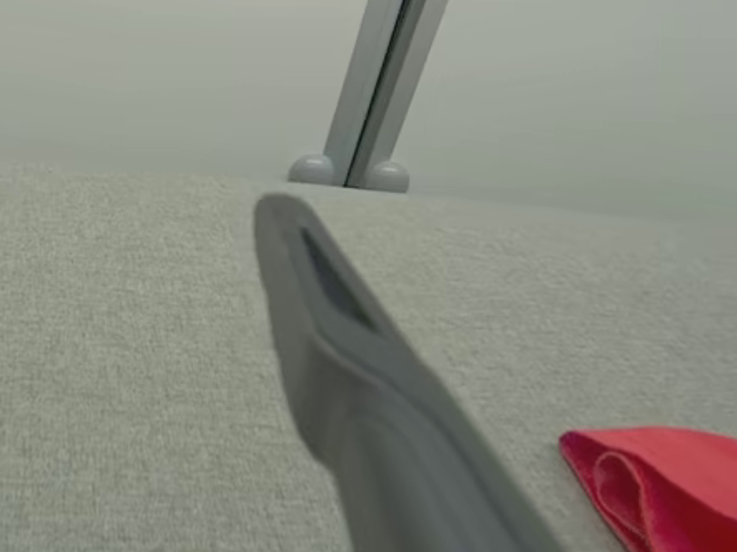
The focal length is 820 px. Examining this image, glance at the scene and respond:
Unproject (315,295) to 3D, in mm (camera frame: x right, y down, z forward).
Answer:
(-6, 2, 90)

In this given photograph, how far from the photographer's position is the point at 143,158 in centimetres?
69.1

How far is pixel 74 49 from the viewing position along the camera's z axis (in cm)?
61.4

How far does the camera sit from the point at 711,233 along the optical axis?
527 millimetres

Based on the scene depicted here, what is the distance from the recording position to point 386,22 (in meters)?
0.69

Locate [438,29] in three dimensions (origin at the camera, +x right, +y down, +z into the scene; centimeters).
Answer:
(5.9, -20.8, 70.7)

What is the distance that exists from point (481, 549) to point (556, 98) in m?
0.75

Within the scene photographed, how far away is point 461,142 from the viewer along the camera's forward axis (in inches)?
30.88

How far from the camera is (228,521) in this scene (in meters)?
0.23

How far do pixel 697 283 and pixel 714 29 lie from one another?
0.41 meters

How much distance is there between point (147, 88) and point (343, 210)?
309 mm

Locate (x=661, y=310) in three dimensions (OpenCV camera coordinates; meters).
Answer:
(0.123, 0.013, 0.411)

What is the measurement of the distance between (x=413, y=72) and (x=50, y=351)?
1.726ft

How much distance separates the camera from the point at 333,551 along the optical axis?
238 mm

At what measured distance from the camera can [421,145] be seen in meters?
0.78

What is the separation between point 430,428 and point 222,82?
24.92 inches

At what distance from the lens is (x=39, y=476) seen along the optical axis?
223 mm
